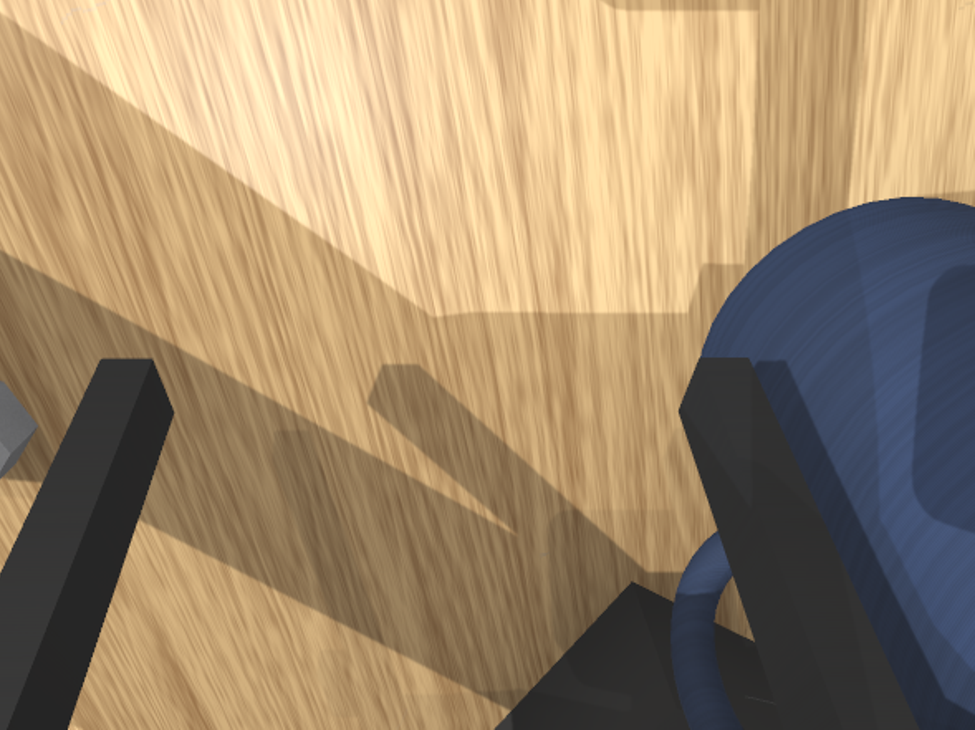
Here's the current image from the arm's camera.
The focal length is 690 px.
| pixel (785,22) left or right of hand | Right |
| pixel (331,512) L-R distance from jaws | Left: 1.2 inches |
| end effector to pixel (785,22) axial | 2.6 inches |
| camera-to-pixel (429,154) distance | 6.2 inches |
